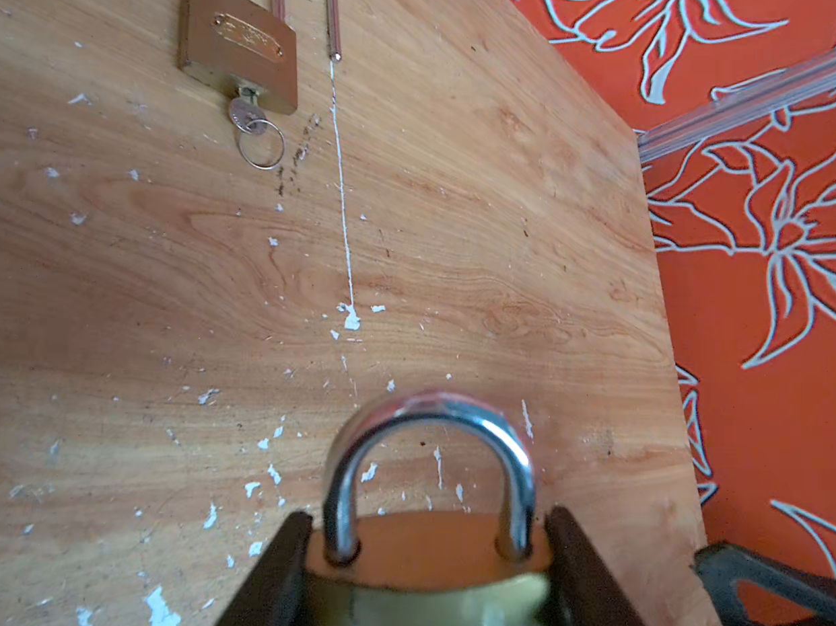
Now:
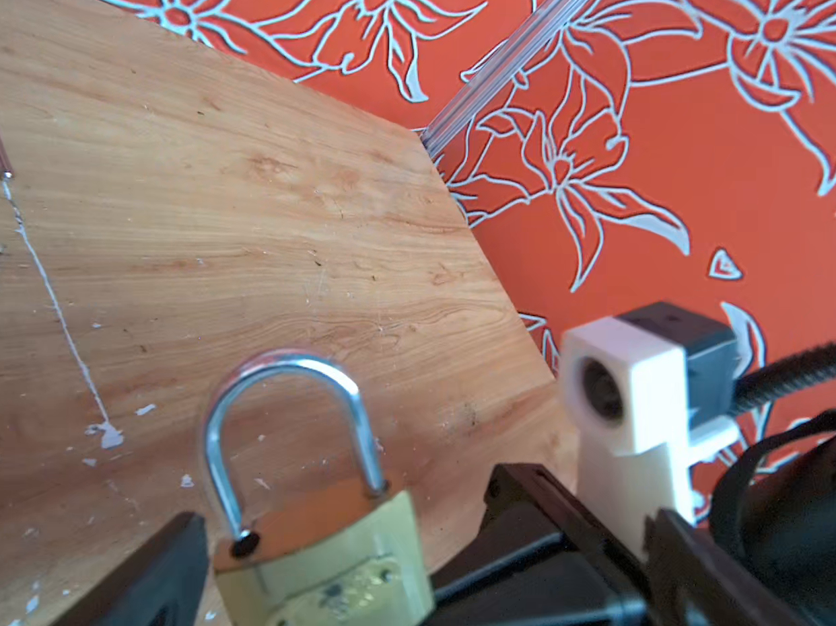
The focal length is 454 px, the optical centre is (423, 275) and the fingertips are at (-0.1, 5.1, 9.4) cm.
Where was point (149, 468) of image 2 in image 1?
[369, 361]
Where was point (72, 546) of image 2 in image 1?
[310, 399]
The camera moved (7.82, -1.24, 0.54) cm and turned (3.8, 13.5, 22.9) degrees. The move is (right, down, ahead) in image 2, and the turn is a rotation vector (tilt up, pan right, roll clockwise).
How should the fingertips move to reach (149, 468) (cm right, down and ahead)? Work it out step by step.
In image 1: (369, 361)
Lens distortion: small
With the camera's turn undone = (369, 361) rotated by (-3.8, -13.5, -22.9) degrees = (304, 434)
Shift in x = 304 − 149 = 155 px
Pixels from centre = 304 − 423 = -119 px
Depth = (focal length × move right − pixels from centre × move ahead) ÷ shift = (454 × 7.82 − (-119) × 0.54) ÷ 155 = (3550.28 − (-64.26)) ÷ 155 = 3614.54 ÷ 155 = 23.3 cm
Right of the camera ≈ -14.2 cm
Down from the camera ≈ 9.3 cm
From the fingertips = (right, down, depth) − fingertips = (-14.2, 9.3, 23.3) − (-0.1, 5.1, 9.4) = (-14.1, 4.2, 13.9) cm
Would closing now pinch that exact spot? no
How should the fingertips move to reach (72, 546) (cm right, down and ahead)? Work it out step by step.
In image 1: (310, 399)
Lens distortion: small
With the camera's turn undone = (310, 399) rotated by (-3.8, -13.5, -22.9) degrees = (258, 503)
Shift in x = 258 − 72 = 186 px
Pixels from centre = 258 − 423 = -165 px
Depth = (focal length × move right − pixels from centre × move ahead) ÷ shift = (454 × 7.82 − (-165) × 0.54) ÷ 186 = (3550.28 − (-89.1)) ÷ 186 = 3639.38 ÷ 186 = 19.6 cm
Right of the camera ≈ -15.3 cm
Down from the camera ≈ 11.0 cm
From the fingertips = (right, down, depth) − fingertips = (-15.3, 11.0, 19.6) − (-0.1, 5.1, 9.4) = (-15.2, 5.9, 10.2) cm
Would closing now pinch that exact spot? no
